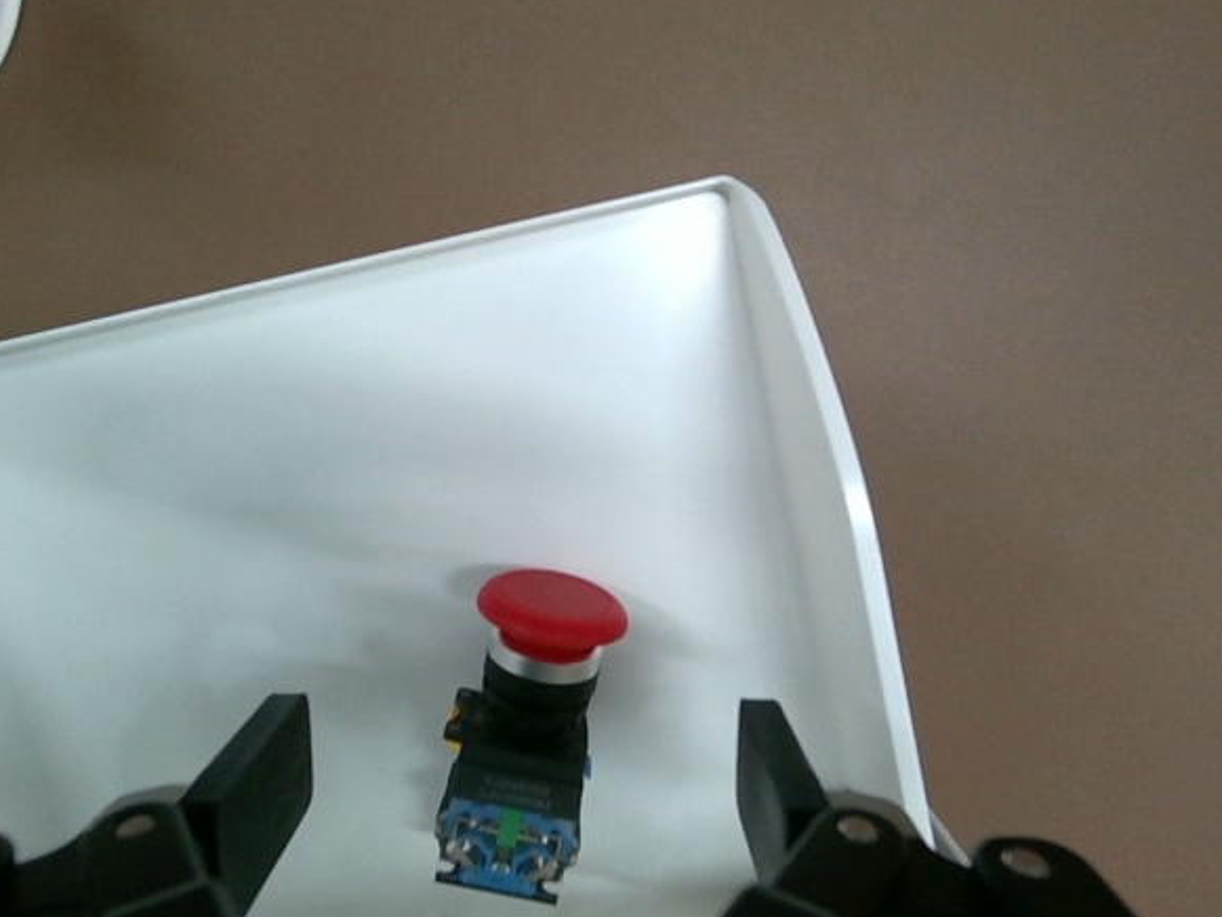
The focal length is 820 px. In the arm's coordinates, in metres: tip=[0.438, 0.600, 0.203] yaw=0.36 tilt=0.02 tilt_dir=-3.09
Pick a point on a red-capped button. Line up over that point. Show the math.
Red-capped button: pixel (550, 615)
Going straight down, the gripper lands at: (543, 656)
Gap right in the image ≈ 0.001 m
Gap up in the image ≈ 0.009 m
Image right, in the arm's axes = (cos(yaw), sin(yaw)) = (cos(0.36), sin(0.36)) = (0.936, 0.352)
Image up, in the arm's axes = (-sin(yaw), cos(yaw)) = (-0.352, 0.936)
Move = gap right * image right + gap up * image up = 0.001 * (0.936, 0.352) + 0.009 * (-0.352, 0.936) = (-0.002, 0.009) m
Goal = tip + move = (0.438, 0.600) + (-0.002, 0.009) = (0.436, 0.609) m
Distance to move = sqrt((-0.002)^2 + 0.009^2) = 0.009 m
Lined up already (within 0.02 m)? 0.009 < 0.02, so yes
